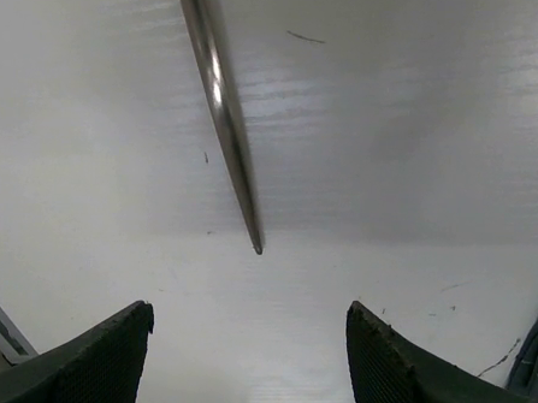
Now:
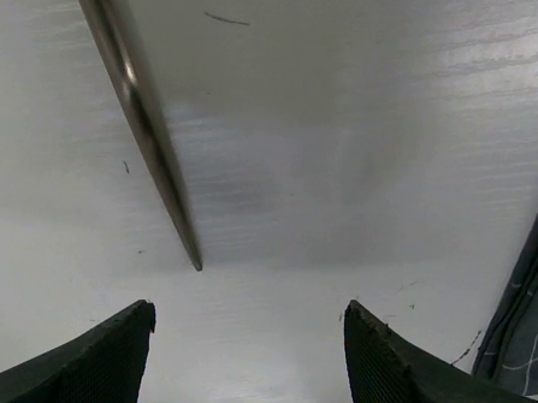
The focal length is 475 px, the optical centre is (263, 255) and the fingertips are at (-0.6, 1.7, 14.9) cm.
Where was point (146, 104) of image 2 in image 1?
[231, 108]
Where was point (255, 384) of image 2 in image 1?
[297, 365]
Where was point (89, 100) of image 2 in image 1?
[182, 97]
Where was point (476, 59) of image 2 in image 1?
[529, 82]
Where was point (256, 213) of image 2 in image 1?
[315, 207]
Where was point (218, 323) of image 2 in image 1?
[269, 304]
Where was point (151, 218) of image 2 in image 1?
[222, 203]
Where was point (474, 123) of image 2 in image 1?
[524, 140]
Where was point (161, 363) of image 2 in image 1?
[210, 338]
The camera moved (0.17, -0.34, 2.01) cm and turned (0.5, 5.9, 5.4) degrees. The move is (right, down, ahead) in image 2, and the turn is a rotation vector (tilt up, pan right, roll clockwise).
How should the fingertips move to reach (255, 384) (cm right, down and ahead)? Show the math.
Same point in image 1: (297, 365)
Lens distortion: small
With the camera's turn undone = (297, 365) rotated by (-0.5, -5.9, -5.4) degrees = (258, 368)
Disparity in y = 368 − 384 = -16 px
Pixels from centre = 368 − 255 = 113 px
Depth = (focal length × move down − pixels from centre × move ahead) / disparity = (475 × (-0.34) − 113 × 2.01) / (-16) = (-161.5 − 227.13) / (-16) = -388.63 / (-16) = 24.3 cm
Right of the camera = (x − centre x) × depth / focal length = (255 − 263) × 24.3 / 475 = -0.4 cm
Down from the camera = (y − centre y) × depth / focal length = (384 − 255) × 24.3 / 475 = 6.6 cm
From the fingertips = (right, down, depth) − fingertips = (-0.4, 6.6, 24.3) − (-0.6, 1.7, 14.9) = (0.2, 4.9, 9.4) cm
Would the fingertips close on that exact spot? no
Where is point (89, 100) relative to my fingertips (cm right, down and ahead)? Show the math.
Same point in image 1: (182, 97)
Lens distortion: small
With the camera's turn undone = (182, 97) rotated by (-0.5, -5.9, -5.4) degrees = (116, 109)
Disparity in x = 116 − 89 = 27 px
Pixels from centre = 116 − 263 = -147 px
Depth = (focal length × move right − pixels from centre × move ahead) / disparity = (475 × 0.17 − (-147) × 2.01) / 27 = (80.75 − (-295.47)) / 27 = 376.22 / 27 = 13.9 cm
Right of the camera = (x − centre x) × depth / focal length = (89 − 263) × 13.9 / 475 = -5.1 cm
Down from the camera = (y − centre y) × depth / focal length = (100 − 255) × 13.9 / 475 = -4.5 cm
From the fingertips = (right, down, depth) − fingertips = (-5.1, -4.5, 13.9) − (-0.6, 1.7, 14.9) = (-4.5, -6.2, -1.0) cm
Would the fingertips close on that exact spot? no
